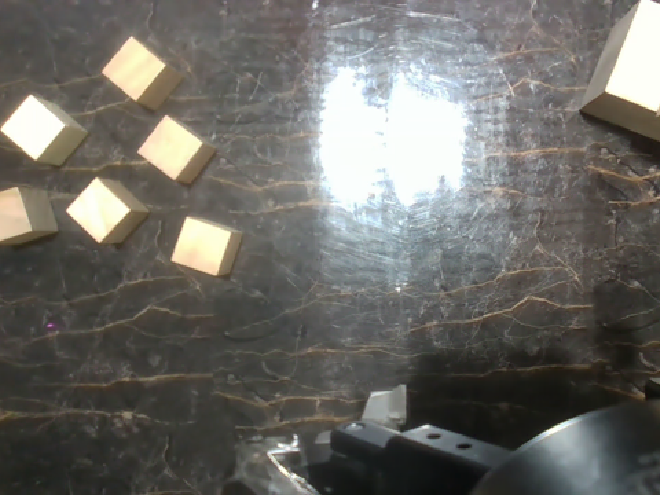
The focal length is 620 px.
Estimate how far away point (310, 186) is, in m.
0.424
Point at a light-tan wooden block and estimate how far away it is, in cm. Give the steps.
Position in the image: (40, 128)
Opposite edges: (26, 151), (62, 110)
Apparent size = √((62 − 26)² + (151 − 110)²) = 55 px
Actual size ≈ 3.5 cm
Distance from the camera = focal length × actual size ÷ apparent size = 620 × 3.5 ÷ 55 = 39.5 cm
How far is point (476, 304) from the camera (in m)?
0.424
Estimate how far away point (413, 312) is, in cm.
42.5
